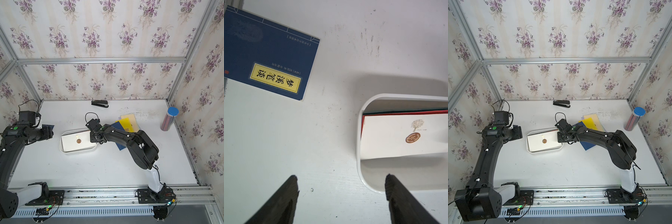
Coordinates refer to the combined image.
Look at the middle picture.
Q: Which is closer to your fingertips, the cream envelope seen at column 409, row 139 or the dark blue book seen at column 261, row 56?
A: The cream envelope
